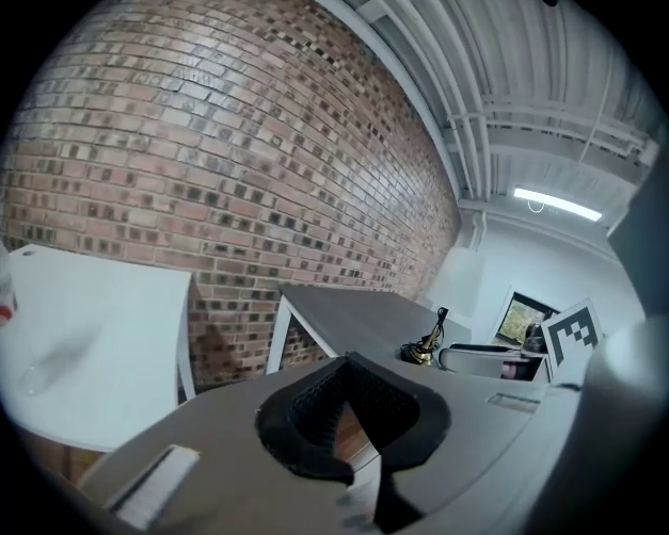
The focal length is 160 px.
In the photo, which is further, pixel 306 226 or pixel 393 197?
pixel 393 197

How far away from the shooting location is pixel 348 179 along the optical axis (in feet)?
2.664

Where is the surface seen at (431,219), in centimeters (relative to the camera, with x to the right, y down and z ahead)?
(110.9, -56.1, 163.5)

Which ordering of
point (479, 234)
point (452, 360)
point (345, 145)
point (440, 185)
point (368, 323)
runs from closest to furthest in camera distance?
point (452, 360) → point (368, 323) → point (345, 145) → point (440, 185) → point (479, 234)

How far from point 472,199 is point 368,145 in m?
2.378

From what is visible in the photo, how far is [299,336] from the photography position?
37.30 inches

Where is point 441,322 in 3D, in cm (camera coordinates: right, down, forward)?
(32.2, 16.7, 41.9)

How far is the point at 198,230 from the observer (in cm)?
48.6

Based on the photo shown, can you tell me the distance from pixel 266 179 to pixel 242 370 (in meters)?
0.996

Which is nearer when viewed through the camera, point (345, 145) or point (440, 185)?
point (345, 145)

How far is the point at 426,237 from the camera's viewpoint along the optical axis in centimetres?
167.7

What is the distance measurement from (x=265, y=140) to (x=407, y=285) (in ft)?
5.858

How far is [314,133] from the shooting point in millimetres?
611

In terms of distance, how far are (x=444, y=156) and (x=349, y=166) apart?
154.3cm

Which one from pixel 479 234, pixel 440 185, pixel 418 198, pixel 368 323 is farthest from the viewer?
pixel 479 234

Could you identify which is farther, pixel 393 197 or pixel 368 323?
pixel 393 197

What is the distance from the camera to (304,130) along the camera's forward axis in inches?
22.91

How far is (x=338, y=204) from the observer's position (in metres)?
0.829

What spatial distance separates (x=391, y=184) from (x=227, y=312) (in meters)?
1.252

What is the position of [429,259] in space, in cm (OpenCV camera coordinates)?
(126.9, -11.0, 196.4)

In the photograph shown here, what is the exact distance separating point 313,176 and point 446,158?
1.863m

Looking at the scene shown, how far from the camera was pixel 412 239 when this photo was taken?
1.474m

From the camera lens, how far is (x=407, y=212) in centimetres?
127.2
